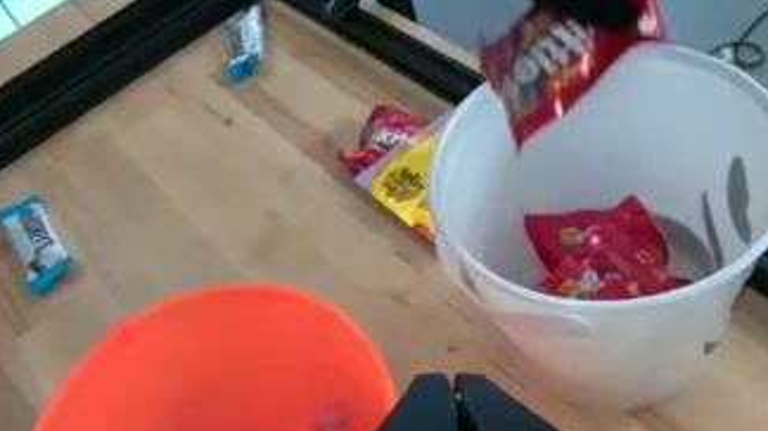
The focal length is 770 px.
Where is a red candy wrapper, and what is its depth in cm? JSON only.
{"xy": [565, 60], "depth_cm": 28.4}
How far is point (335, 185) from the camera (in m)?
0.505
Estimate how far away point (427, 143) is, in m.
0.487
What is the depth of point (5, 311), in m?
0.505
